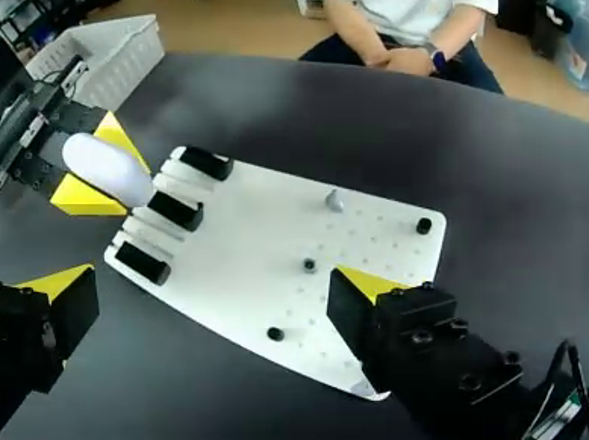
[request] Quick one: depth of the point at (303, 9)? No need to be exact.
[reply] 177 cm
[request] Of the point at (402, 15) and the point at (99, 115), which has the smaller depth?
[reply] the point at (99, 115)
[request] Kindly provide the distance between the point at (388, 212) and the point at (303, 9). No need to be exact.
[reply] 201 cm
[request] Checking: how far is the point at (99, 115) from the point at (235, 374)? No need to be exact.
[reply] 22 cm
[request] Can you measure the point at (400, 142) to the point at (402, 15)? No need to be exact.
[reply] 60 cm
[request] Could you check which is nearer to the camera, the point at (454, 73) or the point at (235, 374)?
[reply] the point at (235, 374)
